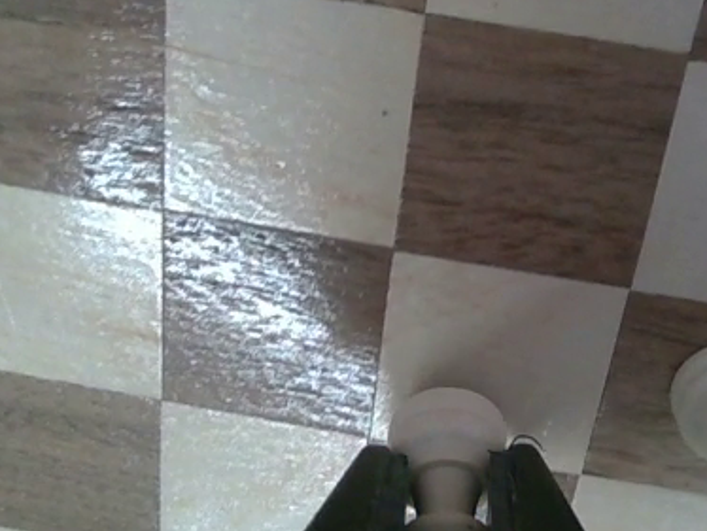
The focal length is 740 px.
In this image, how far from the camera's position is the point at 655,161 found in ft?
0.277

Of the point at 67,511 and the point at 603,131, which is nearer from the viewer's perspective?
the point at 603,131

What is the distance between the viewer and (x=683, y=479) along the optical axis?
0.332 feet

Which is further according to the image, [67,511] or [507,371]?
[67,511]

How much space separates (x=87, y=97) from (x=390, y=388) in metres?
0.055

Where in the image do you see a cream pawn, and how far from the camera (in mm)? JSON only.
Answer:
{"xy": [450, 528], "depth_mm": 84}

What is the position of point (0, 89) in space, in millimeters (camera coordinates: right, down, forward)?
(-44, -22, 98)

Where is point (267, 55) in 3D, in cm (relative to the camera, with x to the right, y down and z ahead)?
(-1.0, -2.5, 8.9)

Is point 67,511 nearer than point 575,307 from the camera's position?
No

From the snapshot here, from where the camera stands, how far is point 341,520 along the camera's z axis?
7.3cm

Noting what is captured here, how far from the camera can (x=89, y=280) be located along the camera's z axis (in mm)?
106

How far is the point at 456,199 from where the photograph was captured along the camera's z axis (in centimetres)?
9.1

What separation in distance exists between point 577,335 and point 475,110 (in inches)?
1.29

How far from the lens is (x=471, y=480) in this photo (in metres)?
0.091

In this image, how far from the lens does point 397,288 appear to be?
0.321 ft

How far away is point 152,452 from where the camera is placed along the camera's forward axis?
0.117 meters
